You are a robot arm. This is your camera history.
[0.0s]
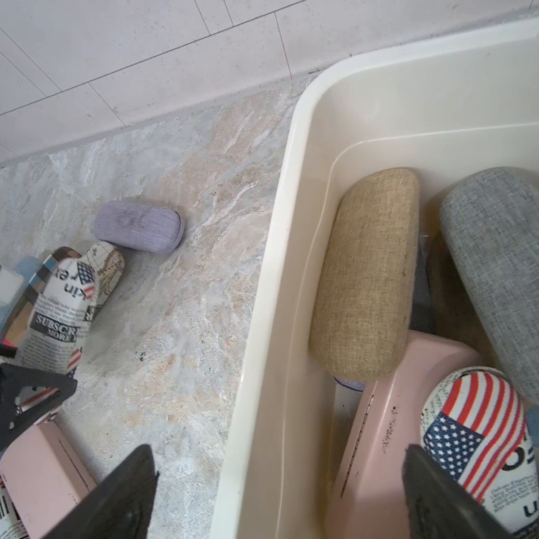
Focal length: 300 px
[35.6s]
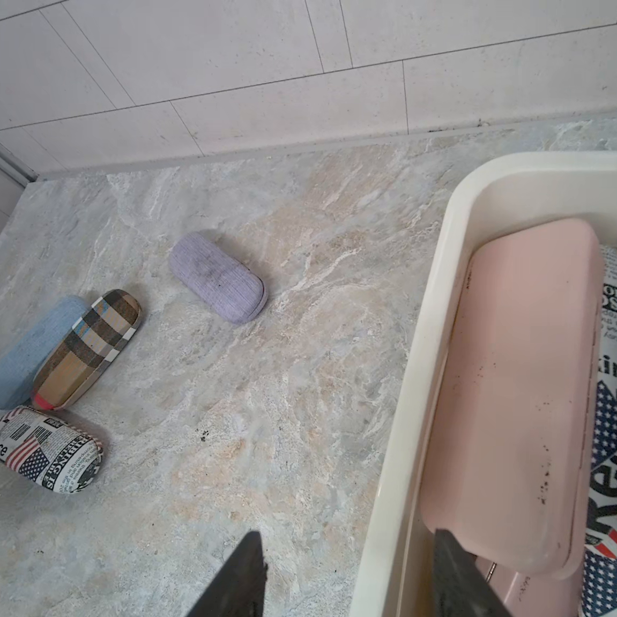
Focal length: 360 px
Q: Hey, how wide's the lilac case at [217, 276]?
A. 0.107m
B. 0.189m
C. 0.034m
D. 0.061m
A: D.
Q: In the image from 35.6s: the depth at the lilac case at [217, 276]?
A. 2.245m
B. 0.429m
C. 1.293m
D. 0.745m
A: B.
